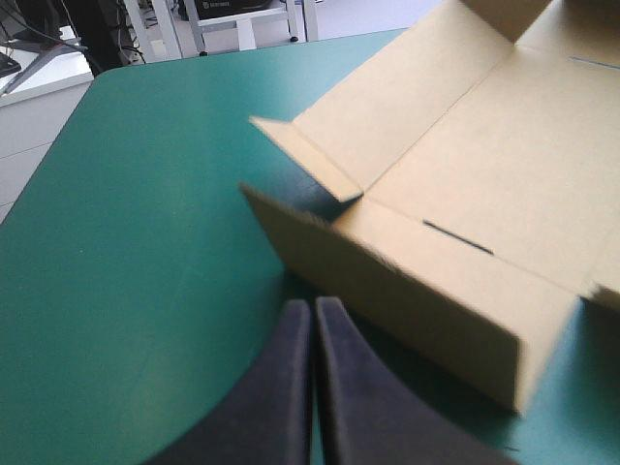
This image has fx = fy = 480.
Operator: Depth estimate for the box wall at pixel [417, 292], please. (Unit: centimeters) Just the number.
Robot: 24.6
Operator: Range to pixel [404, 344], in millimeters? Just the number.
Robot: 304
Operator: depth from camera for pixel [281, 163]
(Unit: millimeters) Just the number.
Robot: 469
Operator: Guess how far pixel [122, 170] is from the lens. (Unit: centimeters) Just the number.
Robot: 47.9
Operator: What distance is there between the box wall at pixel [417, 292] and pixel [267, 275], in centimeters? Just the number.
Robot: 14.0
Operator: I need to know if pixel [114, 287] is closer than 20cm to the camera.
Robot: No
